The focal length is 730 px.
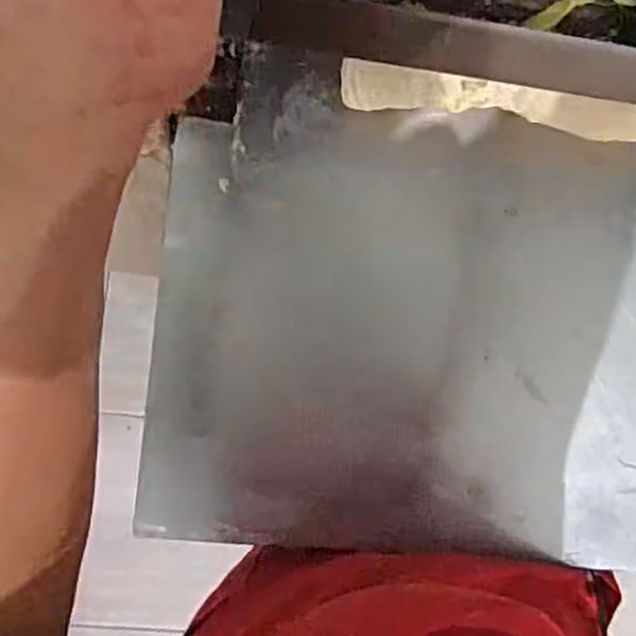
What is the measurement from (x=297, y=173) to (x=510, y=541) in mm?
390

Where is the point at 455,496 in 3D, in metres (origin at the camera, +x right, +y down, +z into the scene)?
(0.132, 0.167, 0.674)

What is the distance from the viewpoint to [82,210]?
0.257 m

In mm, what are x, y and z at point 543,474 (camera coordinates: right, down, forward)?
(214, 147, 664)

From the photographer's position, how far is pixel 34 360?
0.934ft

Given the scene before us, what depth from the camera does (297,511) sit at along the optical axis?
0.684 metres

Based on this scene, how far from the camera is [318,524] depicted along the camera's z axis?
0.683 metres

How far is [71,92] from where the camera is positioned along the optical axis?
23.0cm

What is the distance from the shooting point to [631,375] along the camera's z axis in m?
0.657

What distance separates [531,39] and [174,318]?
1.313ft

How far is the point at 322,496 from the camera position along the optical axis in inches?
26.95

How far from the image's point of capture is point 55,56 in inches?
8.78

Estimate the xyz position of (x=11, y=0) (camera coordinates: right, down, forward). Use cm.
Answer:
(-8.0, -8.6, 21.3)

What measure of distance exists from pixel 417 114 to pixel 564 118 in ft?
0.462

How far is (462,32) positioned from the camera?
1.205 feet
